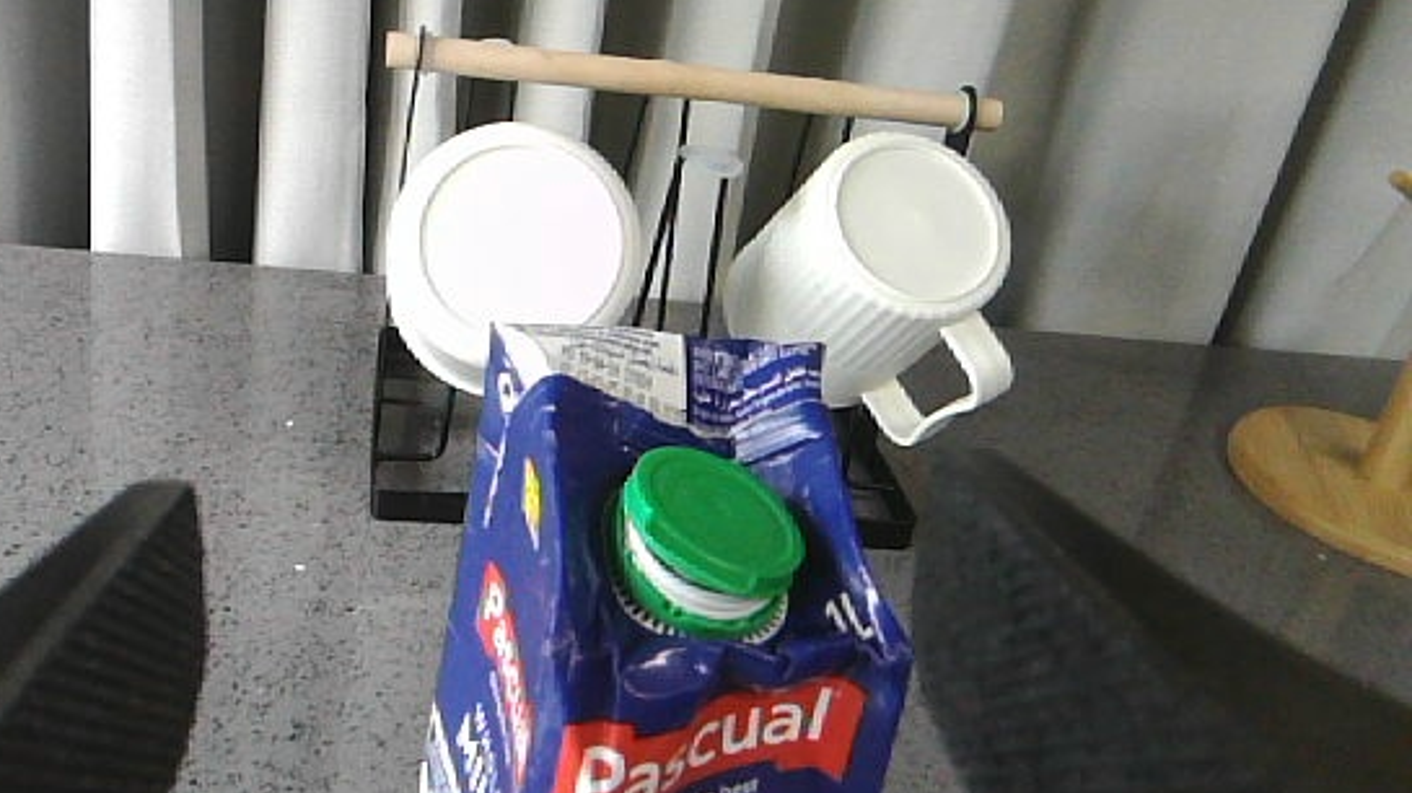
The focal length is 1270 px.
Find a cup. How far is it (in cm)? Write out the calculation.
Position in the image: (879, 263)
Edges: (787, 203), (1008, 361)
Size in the image = √((1008 − 787)² + (361 − 203)²) = 272 px
True size ≈ 9.6 cm
Depth = focal length × true size / size in the image = 1270 × 9.6 / 272 = 44.8 cm
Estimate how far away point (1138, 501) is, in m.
0.59
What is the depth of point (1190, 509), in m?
0.59
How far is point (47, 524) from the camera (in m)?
0.47
